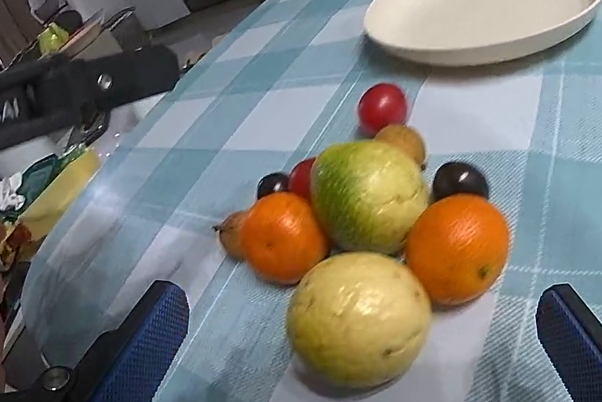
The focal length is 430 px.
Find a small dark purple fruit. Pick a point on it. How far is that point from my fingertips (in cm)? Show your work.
Where the fingertips would meet: at (365, 289), depth ~ 12.9 cm
Small dark purple fruit: at (454, 176), depth ~ 17.9 cm
Ahead = object depth - fingertip depth = 17.9 - 12.9 = 5.0 cm
Right of the fingertips ~ 3.9 cm
Down from the fingertips ~ -3.5 cm
Total distance = sqrt(ahead**2 + right**2 + down**2) = sqrt(5.0**2 + 3.9**2 + (-3.5)**2) = 7.2 cm
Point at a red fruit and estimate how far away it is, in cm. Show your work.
Pixel: (381, 107)
Edges: (358, 115), (405, 98)
Size in the image = sqrt((405 - 358)**2 + (115 - 98)**2) = 50 px
Real size ~ 2.8 cm
Distance from the camera = focal length * real size / size in the image = 430 * 2.8 / 50 = 24.1 cm
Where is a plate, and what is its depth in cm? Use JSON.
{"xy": [505, 3], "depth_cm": 31.6}
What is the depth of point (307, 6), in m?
0.494
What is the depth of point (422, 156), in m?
0.209
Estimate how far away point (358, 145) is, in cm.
17.6
